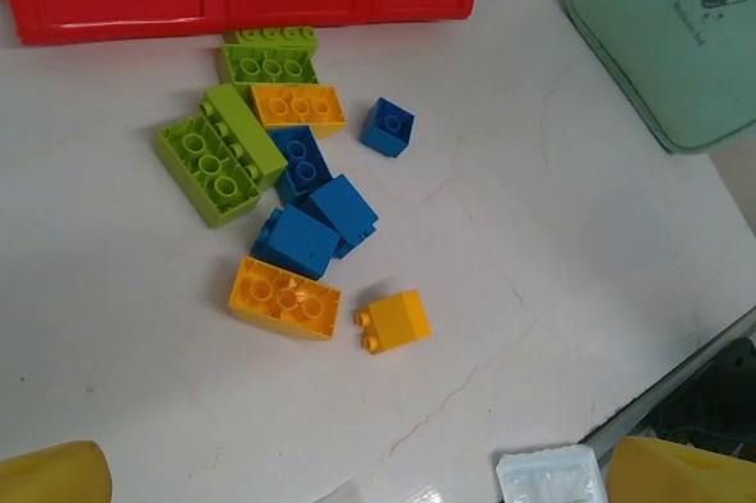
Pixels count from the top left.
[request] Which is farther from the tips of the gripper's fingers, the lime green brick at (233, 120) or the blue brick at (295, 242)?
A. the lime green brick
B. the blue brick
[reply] A
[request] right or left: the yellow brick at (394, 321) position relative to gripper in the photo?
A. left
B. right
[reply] B
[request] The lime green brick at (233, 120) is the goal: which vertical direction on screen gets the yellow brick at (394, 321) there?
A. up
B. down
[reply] A
